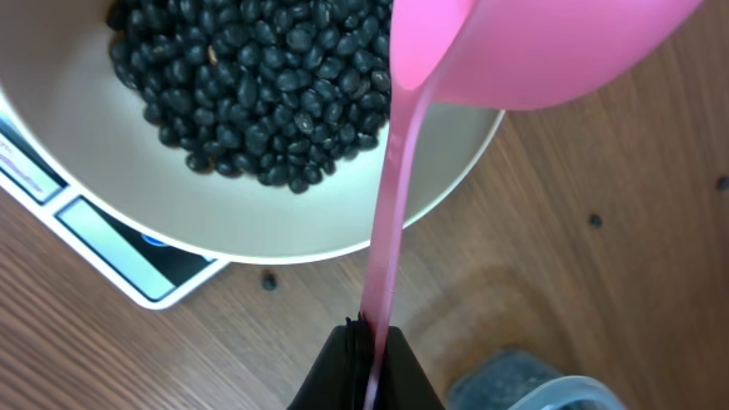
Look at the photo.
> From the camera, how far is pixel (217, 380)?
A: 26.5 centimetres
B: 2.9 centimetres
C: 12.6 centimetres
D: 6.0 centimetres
A
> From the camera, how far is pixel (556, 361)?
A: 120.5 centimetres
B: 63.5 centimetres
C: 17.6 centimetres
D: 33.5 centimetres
D
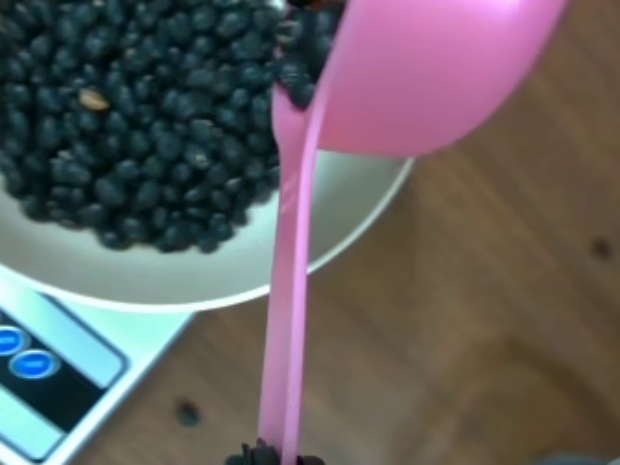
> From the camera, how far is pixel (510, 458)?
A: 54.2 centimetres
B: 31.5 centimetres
B
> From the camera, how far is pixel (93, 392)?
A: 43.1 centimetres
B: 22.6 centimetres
B
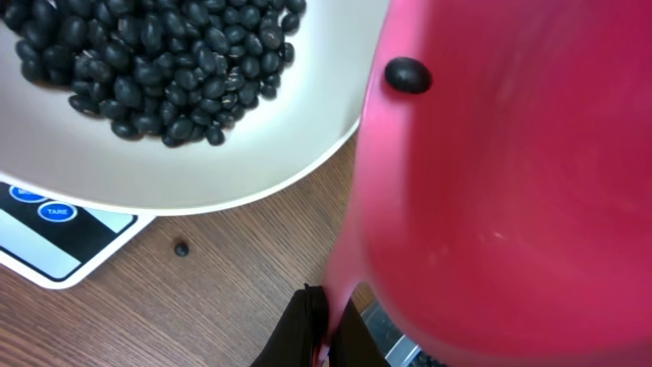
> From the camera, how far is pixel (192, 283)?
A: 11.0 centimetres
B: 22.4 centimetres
B
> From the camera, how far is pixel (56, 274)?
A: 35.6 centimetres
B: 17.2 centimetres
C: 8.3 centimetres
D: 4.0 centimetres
B
